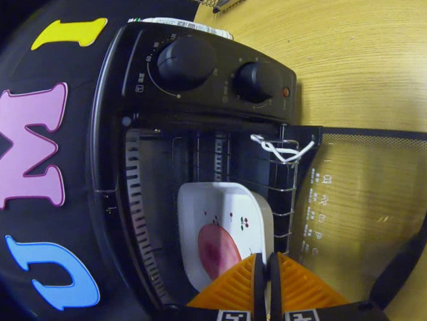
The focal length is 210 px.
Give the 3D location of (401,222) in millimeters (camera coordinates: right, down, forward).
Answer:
(164, 63, 121)

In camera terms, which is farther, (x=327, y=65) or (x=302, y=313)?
(x=327, y=65)

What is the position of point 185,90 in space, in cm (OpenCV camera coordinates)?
(-1.9, -4.8, 12.0)

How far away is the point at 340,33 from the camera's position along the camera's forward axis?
158mm

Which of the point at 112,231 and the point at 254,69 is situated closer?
the point at 112,231

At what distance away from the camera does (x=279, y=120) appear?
0.567ft

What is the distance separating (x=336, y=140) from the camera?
0.589ft

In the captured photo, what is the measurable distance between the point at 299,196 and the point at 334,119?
0.352 feet

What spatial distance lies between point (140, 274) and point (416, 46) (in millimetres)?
322

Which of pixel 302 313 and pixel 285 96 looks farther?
pixel 285 96

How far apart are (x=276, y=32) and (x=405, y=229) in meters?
0.322

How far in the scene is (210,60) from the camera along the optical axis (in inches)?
4.45

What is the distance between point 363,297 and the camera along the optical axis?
0.462ft

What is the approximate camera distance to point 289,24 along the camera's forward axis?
213mm

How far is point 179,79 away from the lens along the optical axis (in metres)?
0.109

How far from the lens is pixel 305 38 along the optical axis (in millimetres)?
197

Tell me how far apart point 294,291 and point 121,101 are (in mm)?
145
